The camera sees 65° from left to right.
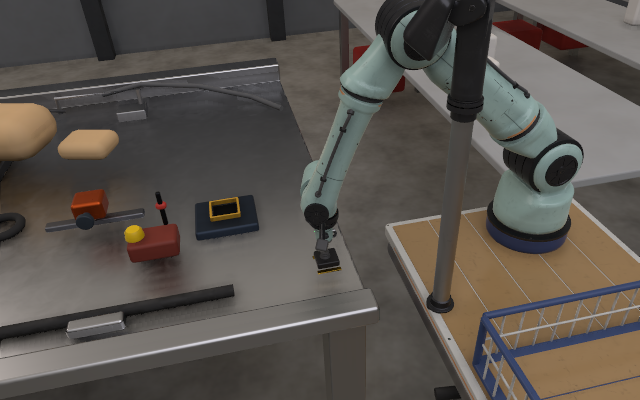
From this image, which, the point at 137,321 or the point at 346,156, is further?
the point at 137,321

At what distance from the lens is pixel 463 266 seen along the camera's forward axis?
1043 mm

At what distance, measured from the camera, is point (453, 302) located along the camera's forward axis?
0.958 metres

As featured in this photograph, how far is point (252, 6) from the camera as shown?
5371mm

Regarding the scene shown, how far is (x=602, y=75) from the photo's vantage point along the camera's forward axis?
168.61 inches

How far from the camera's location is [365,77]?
81.5 cm

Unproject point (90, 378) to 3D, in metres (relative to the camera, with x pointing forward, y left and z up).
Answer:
(0.989, 0.449, -0.349)

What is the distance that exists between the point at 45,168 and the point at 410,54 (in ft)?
4.659

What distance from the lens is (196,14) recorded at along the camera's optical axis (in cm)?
529.7

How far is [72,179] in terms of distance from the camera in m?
1.640

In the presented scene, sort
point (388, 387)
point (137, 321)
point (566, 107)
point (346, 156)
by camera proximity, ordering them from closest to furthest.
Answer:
1. point (346, 156)
2. point (137, 321)
3. point (388, 387)
4. point (566, 107)

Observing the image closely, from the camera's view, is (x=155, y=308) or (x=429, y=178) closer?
(x=155, y=308)

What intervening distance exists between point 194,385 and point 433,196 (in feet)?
5.505

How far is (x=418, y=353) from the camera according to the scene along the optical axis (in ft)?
6.703

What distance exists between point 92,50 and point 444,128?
3805mm

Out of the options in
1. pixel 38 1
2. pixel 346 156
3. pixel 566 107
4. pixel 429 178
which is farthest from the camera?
pixel 38 1

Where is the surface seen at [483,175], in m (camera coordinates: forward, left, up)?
(3.099, -1.002, 0.150)

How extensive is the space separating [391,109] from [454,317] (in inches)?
124.09

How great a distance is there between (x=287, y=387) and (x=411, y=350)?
0.521 meters

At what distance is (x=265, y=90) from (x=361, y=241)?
0.944m

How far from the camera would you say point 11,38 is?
16.583ft

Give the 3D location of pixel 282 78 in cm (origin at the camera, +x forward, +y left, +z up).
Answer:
(457.4, 33.9, 109.9)

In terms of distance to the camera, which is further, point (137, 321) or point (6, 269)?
point (6, 269)
